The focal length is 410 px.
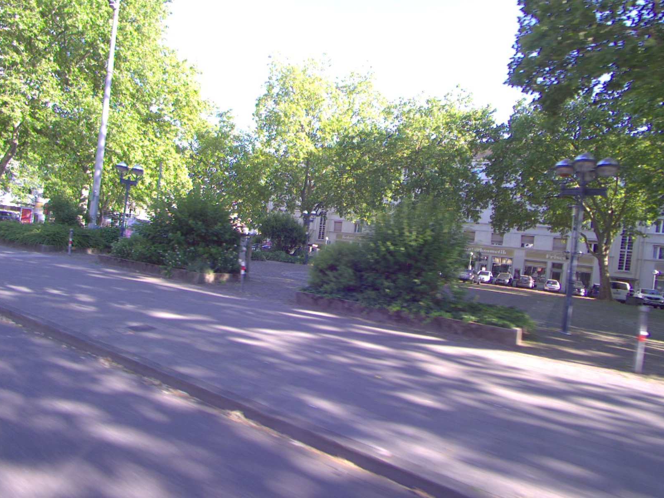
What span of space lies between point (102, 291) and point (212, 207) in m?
3.85

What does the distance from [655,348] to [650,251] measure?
50151 mm

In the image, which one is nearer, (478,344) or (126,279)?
(478,344)

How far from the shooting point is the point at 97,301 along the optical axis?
7512 millimetres

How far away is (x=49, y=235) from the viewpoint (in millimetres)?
15652

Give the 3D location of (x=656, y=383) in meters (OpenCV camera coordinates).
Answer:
(4.68, 1.87, 5.89)

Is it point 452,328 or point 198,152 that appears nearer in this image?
point 452,328

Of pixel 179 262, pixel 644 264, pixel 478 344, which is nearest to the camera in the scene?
pixel 478 344

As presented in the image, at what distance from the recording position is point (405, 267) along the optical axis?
868cm

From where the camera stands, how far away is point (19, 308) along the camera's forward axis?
6.34 metres

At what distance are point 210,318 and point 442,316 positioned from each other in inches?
170

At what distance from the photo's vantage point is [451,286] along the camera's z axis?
27.4 feet

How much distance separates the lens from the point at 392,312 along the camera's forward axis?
829 centimetres

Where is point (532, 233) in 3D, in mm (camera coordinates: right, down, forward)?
(26744, -2032, 54837)

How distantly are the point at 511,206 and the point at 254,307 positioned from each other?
123 feet

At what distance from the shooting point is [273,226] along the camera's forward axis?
30.8 metres

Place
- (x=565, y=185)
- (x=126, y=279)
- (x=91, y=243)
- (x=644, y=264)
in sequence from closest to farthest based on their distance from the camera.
(x=565, y=185) → (x=126, y=279) → (x=91, y=243) → (x=644, y=264)

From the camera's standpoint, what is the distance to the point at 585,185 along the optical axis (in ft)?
29.6

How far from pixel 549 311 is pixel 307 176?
3865cm

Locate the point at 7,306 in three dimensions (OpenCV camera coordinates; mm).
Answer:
(-5093, 875, 6364)

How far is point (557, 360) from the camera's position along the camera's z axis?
22.2 feet

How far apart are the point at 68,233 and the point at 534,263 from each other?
176ft

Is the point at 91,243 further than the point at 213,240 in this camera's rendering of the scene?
Yes
